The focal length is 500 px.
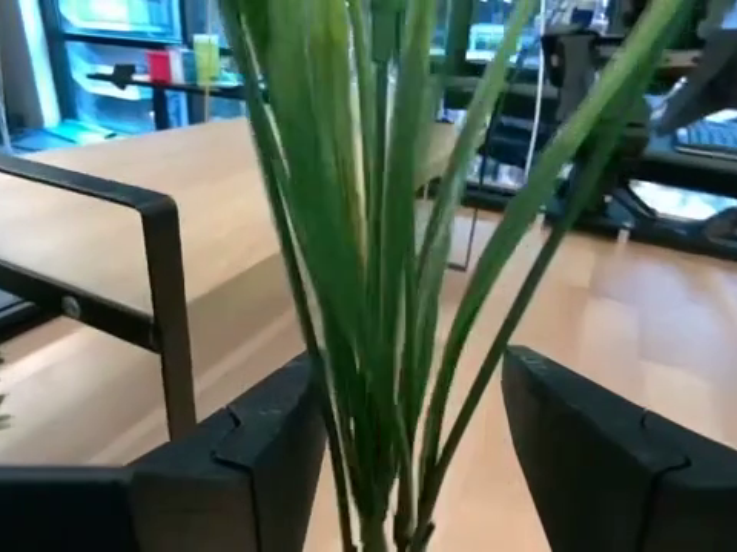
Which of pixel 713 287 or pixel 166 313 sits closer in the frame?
pixel 166 313

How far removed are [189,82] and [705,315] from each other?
2320 millimetres

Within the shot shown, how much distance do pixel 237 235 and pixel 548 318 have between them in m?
0.346

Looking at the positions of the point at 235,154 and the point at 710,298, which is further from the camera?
the point at 710,298

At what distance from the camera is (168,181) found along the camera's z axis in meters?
0.248

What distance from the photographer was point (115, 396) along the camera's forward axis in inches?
12.03

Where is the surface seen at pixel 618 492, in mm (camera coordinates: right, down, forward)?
(32, 28, 64)

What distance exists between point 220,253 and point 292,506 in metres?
0.114

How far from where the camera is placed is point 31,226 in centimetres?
18.2

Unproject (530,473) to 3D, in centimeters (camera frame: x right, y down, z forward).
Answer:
(3.0, 3.6, 9.1)

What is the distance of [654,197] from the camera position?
2.565 feet

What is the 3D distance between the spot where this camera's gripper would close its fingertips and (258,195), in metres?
0.154

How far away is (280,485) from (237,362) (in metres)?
0.288

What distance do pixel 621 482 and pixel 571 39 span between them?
1.470 feet

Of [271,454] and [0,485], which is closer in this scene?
[0,485]

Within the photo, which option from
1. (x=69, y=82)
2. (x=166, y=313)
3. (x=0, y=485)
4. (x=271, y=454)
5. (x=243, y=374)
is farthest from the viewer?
(x=69, y=82)

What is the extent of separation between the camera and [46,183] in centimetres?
13.1

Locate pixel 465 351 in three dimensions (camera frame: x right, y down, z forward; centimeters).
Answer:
(7.6, 6.0, 39.1)

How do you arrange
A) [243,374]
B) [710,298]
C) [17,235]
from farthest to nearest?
[710,298] > [243,374] > [17,235]

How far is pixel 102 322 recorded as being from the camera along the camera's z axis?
0.472 ft

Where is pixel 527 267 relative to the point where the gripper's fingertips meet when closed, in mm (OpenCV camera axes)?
(170, -30, 451)

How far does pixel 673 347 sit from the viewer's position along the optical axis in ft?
1.417

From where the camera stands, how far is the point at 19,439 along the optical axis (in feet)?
0.879

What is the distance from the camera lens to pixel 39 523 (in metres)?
0.036

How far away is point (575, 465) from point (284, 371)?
50 millimetres

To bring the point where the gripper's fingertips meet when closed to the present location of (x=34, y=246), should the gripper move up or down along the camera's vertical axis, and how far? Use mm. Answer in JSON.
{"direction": "up", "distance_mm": 30}

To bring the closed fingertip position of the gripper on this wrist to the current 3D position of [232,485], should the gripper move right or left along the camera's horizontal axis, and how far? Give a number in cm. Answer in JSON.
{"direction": "left", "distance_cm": 2.3}
